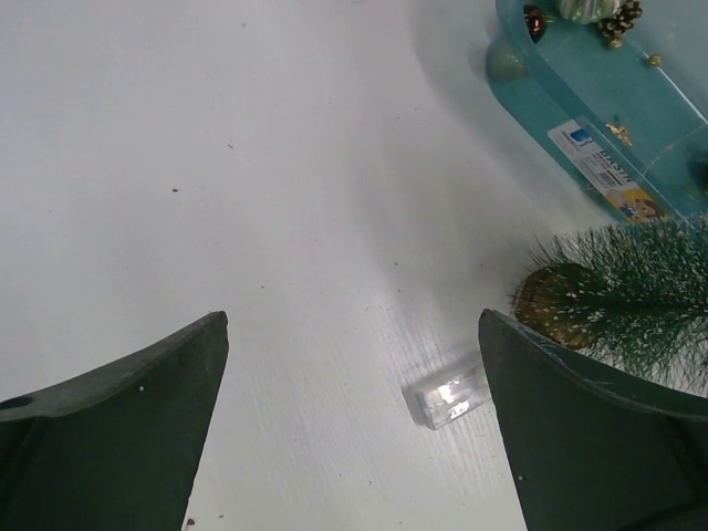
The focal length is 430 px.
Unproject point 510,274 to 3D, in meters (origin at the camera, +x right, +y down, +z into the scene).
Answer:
(0.139, 0.005, 0.392)

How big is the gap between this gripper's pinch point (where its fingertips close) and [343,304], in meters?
0.197

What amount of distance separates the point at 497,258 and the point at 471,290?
0.040 metres

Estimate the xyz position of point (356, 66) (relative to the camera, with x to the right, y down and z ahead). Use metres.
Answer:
(-0.001, -0.178, 0.380)

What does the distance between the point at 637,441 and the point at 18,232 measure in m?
0.357

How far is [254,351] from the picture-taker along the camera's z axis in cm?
32.2

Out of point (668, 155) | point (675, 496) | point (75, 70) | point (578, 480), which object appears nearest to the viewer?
point (675, 496)

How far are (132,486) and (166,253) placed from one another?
25.3cm

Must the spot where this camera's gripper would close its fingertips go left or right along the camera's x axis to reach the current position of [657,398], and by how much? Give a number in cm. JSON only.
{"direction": "right", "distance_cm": 5.3}

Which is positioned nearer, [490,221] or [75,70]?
[75,70]

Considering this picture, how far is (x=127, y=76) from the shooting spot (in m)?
0.325

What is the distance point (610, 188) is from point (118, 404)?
0.423 meters

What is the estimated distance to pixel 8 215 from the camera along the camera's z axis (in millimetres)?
290

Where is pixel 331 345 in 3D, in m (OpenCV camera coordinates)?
(-0.021, 0.060, 0.338)

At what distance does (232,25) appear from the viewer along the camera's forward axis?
0.354m

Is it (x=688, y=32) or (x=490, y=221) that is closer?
(x=490, y=221)

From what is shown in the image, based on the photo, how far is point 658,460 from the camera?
0.202 ft

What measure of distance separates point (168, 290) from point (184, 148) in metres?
0.109

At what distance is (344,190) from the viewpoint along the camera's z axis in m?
0.360

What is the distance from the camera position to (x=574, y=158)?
1.283 ft

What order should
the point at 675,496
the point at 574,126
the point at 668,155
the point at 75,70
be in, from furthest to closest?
1. the point at 668,155
2. the point at 574,126
3. the point at 75,70
4. the point at 675,496

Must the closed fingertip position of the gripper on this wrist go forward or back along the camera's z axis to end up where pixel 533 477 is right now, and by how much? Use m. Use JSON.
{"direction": "back", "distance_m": 0.044}

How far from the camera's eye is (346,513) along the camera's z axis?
0.324 meters

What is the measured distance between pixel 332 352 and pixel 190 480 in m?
0.223

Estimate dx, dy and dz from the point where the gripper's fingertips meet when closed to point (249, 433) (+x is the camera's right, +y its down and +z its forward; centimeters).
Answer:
(-7.7, 10.2, 16.3)

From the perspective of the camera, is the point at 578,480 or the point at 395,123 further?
the point at 395,123

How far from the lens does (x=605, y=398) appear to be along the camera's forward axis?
75mm
